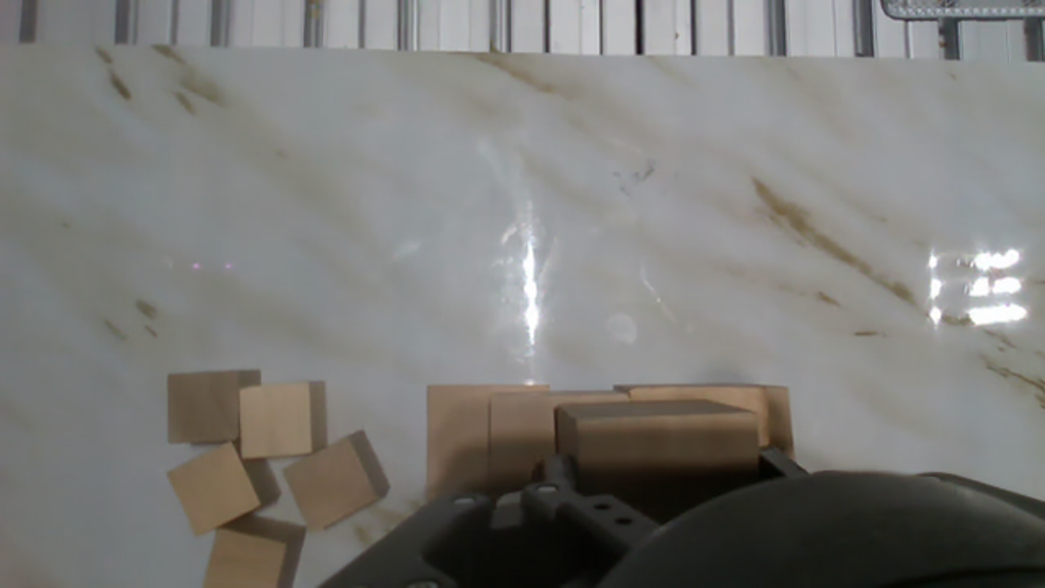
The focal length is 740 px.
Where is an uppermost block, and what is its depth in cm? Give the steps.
Pixel: (201, 391)
Edges: (214, 371), (214, 441)
Size in the image = 441 - 371 = 70 px
Real size ~ 2.9 cm
Distance from the camera = focal length * real size / size in the image = 740 * 2.9 / 70 = 30.7 cm
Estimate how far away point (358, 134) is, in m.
0.355
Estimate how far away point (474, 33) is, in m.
0.364
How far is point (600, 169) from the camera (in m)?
0.359
